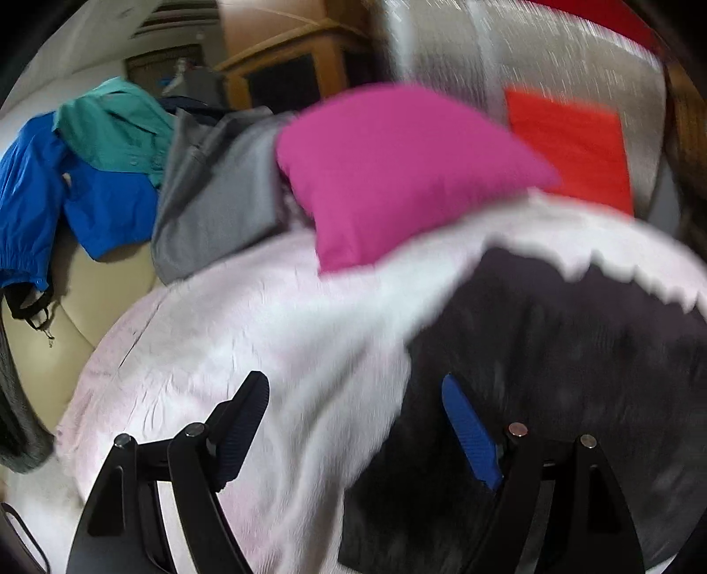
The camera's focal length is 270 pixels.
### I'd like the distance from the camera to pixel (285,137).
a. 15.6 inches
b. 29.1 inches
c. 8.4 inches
a

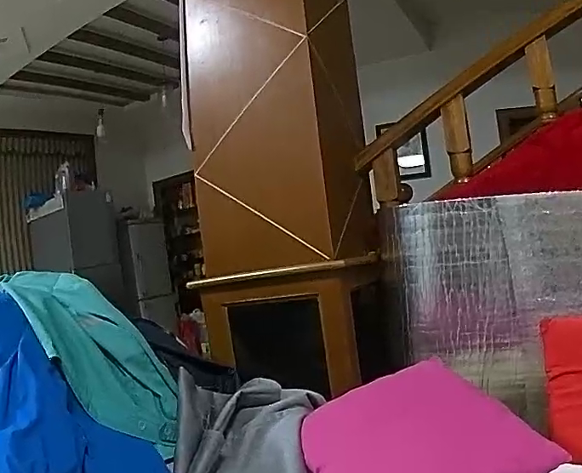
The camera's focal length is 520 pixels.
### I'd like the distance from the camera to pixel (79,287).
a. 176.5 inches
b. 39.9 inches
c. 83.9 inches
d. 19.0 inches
b

